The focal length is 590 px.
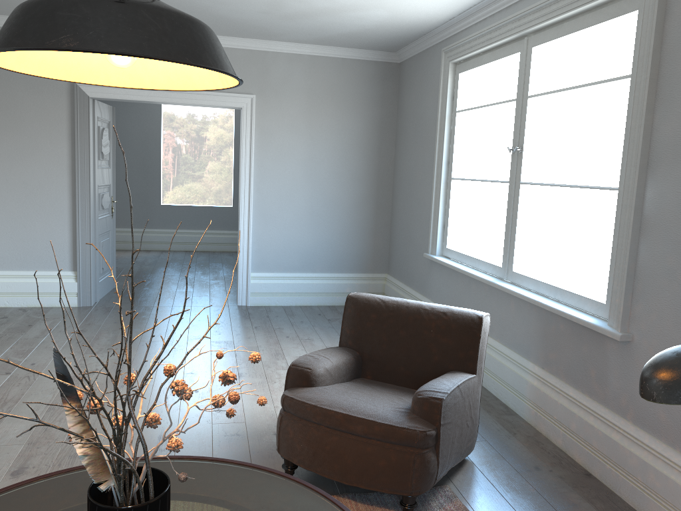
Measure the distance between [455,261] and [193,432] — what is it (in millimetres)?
2573

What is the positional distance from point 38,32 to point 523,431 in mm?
3301

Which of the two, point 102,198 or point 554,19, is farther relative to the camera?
point 102,198

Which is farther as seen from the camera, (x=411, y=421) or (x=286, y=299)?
(x=286, y=299)

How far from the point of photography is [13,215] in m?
5.72

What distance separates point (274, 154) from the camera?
6.18 m

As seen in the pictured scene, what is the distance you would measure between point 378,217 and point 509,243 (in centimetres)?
260

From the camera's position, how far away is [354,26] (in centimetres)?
520

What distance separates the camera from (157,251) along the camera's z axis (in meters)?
9.76

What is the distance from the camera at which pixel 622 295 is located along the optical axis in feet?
9.31

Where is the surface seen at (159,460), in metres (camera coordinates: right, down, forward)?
(-0.61, 0.71, 2.00)

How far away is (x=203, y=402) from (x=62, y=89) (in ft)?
12.0

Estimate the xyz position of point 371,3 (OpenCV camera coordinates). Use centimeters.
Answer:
(23, -187, 445)

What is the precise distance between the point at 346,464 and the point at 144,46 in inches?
78.5

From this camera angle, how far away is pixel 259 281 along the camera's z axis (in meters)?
6.31

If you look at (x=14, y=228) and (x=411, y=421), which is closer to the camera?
(x=411, y=421)

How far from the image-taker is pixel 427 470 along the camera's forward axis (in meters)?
2.47

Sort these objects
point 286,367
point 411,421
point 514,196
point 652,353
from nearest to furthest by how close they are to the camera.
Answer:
point 411,421 < point 652,353 < point 514,196 < point 286,367

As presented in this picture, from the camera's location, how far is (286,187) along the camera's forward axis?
6.25m

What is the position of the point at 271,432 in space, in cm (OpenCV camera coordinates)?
(-39, 102, 334)

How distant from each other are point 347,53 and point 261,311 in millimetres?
2828

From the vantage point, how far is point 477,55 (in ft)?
15.2

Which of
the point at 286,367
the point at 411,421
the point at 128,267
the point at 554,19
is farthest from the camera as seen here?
the point at 128,267
